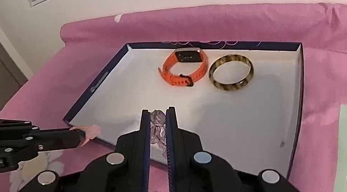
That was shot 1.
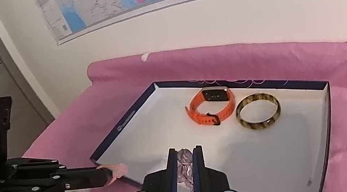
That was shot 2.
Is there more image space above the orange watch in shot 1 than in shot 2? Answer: no
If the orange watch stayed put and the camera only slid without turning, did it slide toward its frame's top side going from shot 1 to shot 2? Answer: yes
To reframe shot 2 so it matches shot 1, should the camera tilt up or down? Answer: down
